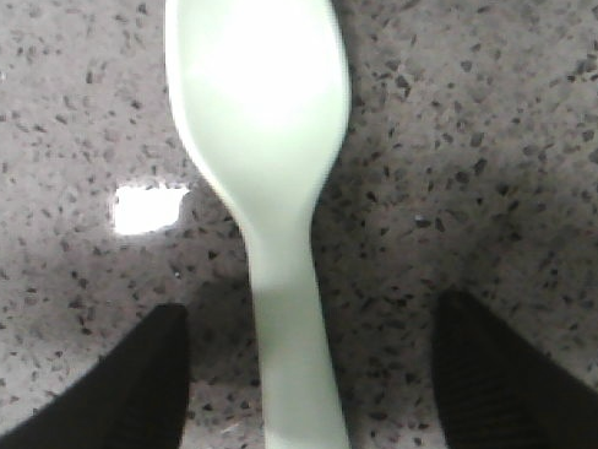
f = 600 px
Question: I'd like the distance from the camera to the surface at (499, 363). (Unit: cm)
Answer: 9.1

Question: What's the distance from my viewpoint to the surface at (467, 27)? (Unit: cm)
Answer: 11.3

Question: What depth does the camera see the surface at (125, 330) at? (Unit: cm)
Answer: 13.2

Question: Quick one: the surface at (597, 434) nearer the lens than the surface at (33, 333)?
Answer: Yes.

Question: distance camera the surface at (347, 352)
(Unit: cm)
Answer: 13.0

